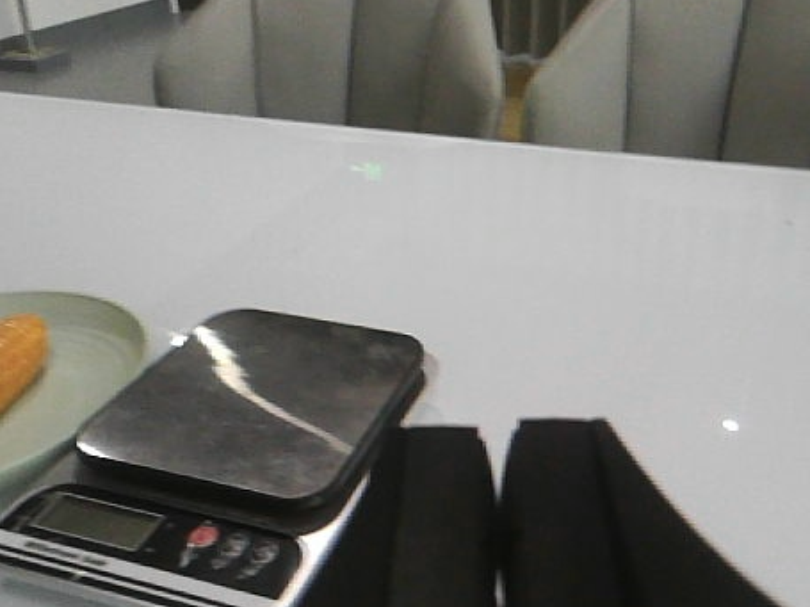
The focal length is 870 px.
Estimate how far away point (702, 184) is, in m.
0.81
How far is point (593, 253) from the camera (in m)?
0.68
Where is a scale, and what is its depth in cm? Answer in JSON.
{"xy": [203, 506], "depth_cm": 39.4}
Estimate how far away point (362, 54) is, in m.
1.24
